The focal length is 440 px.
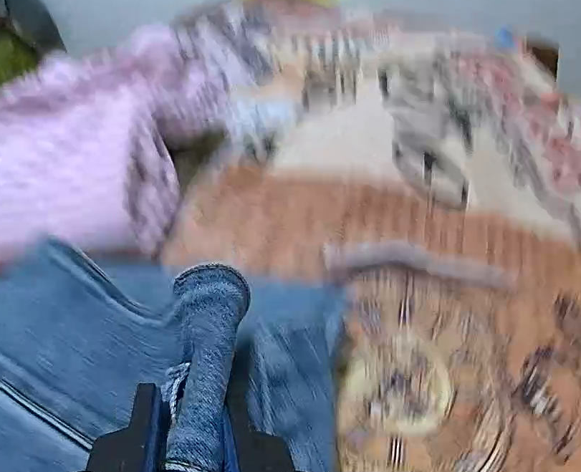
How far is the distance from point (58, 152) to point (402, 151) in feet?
0.856

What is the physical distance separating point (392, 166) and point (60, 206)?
0.232m

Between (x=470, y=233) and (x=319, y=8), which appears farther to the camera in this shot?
(x=319, y=8)

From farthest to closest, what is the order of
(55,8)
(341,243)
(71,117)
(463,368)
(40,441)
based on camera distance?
(55,8), (71,117), (341,243), (463,368), (40,441)

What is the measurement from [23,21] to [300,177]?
1629 mm

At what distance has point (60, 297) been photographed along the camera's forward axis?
0.487 feet

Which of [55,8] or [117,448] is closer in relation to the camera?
[117,448]

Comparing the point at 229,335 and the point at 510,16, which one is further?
the point at 510,16

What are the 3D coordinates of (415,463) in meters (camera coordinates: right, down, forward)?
(0.058, 0.093, 0.166)

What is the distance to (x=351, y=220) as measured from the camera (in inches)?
11.07

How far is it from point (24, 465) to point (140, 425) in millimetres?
45

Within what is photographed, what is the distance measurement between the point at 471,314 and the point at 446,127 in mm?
169

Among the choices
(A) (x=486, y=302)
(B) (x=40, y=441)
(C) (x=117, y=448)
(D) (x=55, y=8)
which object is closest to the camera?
(C) (x=117, y=448)

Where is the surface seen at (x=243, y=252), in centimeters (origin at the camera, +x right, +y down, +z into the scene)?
(-2.9, 1.0, 27.3)

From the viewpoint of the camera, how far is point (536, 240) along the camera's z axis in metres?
0.274

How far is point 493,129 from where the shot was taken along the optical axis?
0.339m

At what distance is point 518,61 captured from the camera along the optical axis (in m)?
0.470

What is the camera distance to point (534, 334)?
0.749 ft

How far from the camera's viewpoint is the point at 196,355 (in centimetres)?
12.4

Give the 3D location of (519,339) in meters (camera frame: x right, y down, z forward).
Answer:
(0.135, 0.053, 0.225)

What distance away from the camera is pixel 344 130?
0.337 metres

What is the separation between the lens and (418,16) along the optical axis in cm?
133.0
